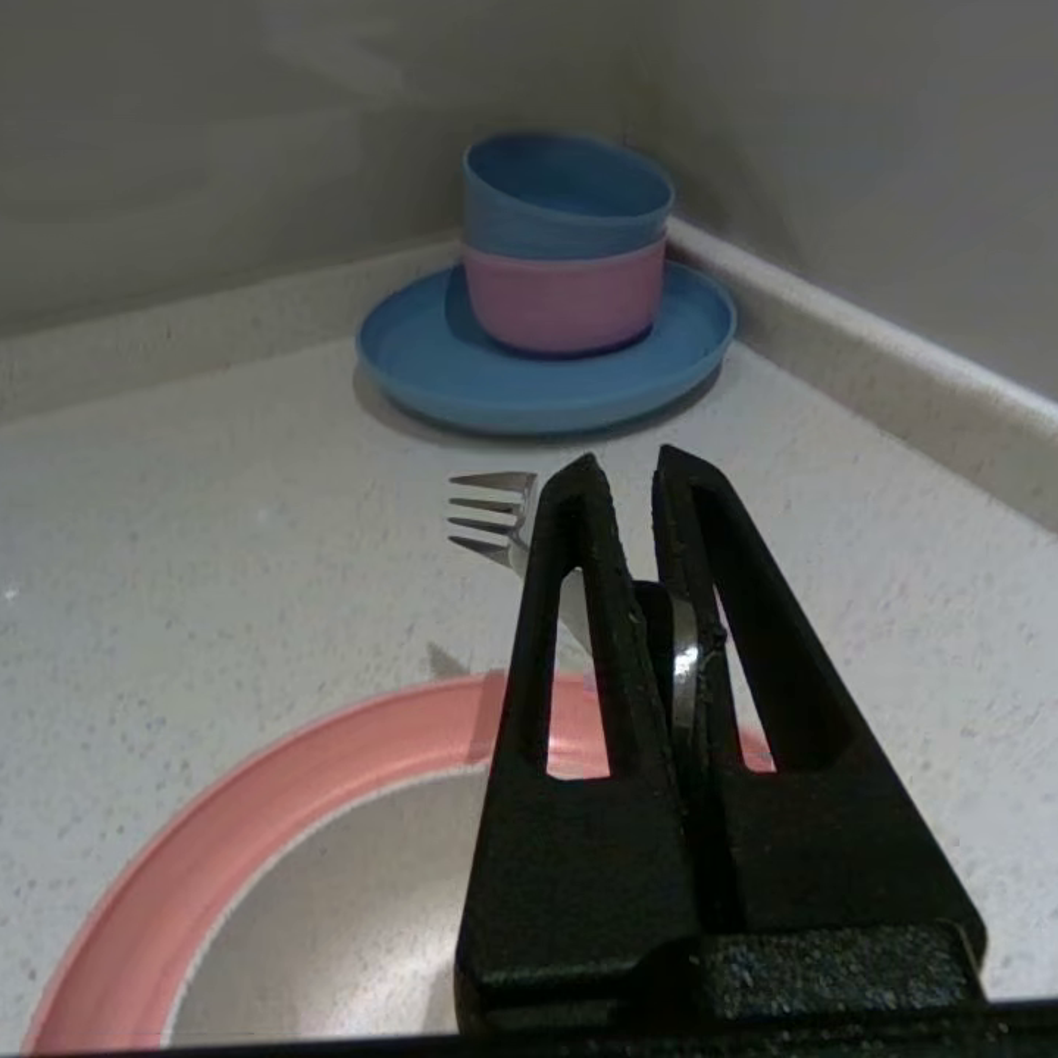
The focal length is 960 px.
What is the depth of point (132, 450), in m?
0.44
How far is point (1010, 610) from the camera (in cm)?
31.5
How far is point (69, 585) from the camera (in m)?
0.36
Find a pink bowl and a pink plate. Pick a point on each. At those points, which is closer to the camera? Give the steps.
Pink bowl: pixel (560, 306), depth ~ 45.2 cm
Pink plate: pixel (410, 736), depth ~ 24.8 cm
Comparison: 24.8 < 45.2
Closer: pink plate
